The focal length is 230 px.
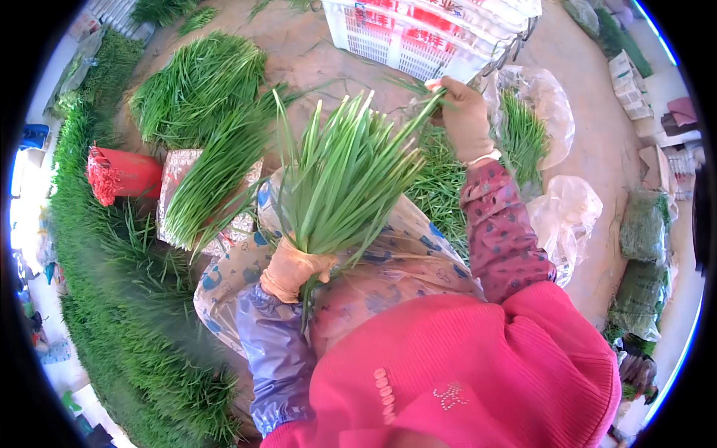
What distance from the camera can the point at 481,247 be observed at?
0.305 meters

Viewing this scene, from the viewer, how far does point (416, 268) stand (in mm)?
339

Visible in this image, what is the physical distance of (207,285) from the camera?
16.06 inches

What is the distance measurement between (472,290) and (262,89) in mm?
1053

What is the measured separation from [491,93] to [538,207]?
1.646 feet

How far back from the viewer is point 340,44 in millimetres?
765

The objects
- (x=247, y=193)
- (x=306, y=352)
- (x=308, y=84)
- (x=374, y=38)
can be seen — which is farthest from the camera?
(x=308, y=84)

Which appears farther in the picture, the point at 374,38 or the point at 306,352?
the point at 374,38

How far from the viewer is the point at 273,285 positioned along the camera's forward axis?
10.79 inches

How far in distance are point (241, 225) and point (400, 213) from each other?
1.386 feet

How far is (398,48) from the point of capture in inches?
25.89

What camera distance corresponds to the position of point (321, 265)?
0.306 meters

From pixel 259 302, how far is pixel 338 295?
0.120 meters

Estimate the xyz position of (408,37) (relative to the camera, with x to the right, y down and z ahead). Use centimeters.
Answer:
(15.8, -60.0, 57.2)

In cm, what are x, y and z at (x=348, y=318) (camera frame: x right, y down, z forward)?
(-1.7, 13.8, 29.7)

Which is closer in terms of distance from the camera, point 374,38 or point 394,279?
point 394,279

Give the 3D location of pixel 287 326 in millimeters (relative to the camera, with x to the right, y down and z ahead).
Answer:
(-101, 147, 279)

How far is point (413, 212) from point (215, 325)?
1.579 feet

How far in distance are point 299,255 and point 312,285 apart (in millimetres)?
55

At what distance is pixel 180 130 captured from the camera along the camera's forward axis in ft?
2.233

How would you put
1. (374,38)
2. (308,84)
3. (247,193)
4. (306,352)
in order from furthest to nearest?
1. (308,84)
2. (374,38)
3. (247,193)
4. (306,352)

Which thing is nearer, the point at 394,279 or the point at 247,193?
the point at 394,279

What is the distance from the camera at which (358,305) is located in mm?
303
